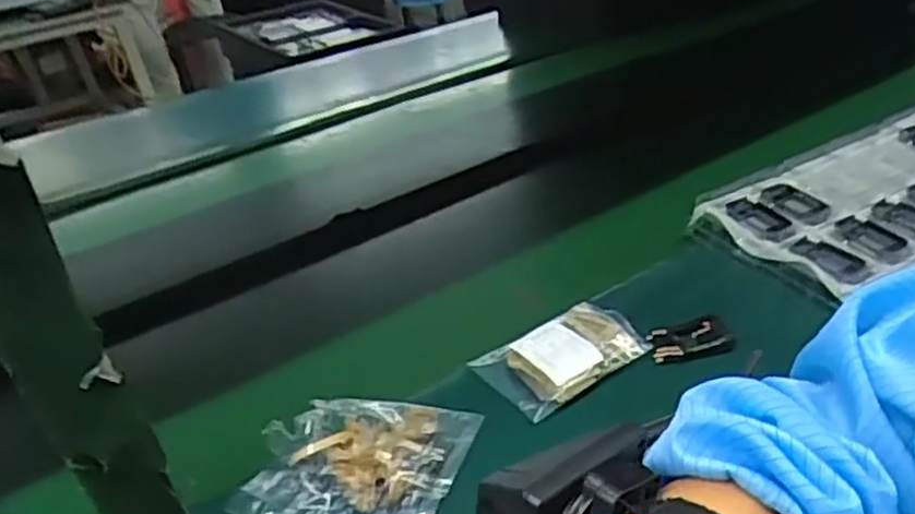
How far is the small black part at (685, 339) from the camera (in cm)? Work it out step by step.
Edge pixels: (651, 354), (731, 333)
Physical size ≈ 7.2 cm
Size in the image = √((731 - 651)² + (354 - 333)²) = 83 px
Focal length ≈ 790 px
Depth = focal length × physical size / size in the image = 790 × 7.2 / 83 = 68.5 cm
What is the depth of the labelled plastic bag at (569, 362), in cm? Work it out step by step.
Edge pixels: (502, 395), (625, 317)
Physical size ≈ 12.3 cm
Size in the image = √((625 - 502)² + (395 - 317)²) = 146 px
Depth = focal length × physical size / size in the image = 790 × 12.3 / 146 = 66.6 cm
